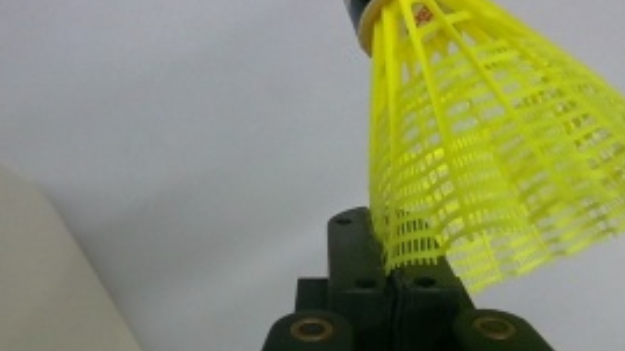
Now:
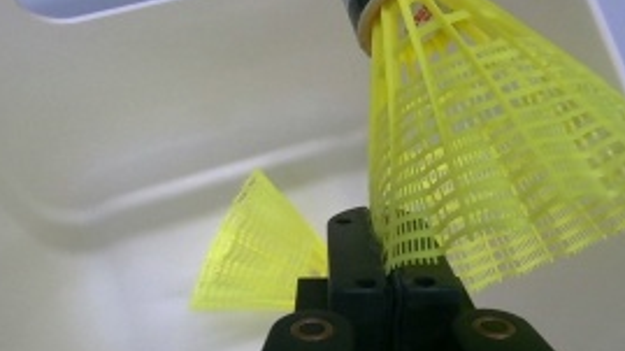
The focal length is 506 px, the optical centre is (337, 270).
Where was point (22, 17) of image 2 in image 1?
out of view
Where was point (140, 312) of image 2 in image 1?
out of view
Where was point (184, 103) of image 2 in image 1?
out of view
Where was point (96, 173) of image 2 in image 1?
out of view
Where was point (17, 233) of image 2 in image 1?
out of view
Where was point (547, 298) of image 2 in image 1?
out of view
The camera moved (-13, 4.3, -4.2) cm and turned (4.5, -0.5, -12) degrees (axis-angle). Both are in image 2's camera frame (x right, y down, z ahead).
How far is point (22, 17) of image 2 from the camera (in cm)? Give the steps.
In image 1: out of view, so can't triangulate
Depth by eye ≈ 15.1 cm
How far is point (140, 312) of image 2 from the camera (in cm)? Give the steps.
In image 1: out of view, so can't triangulate
Depth by eye ≈ 23.0 cm
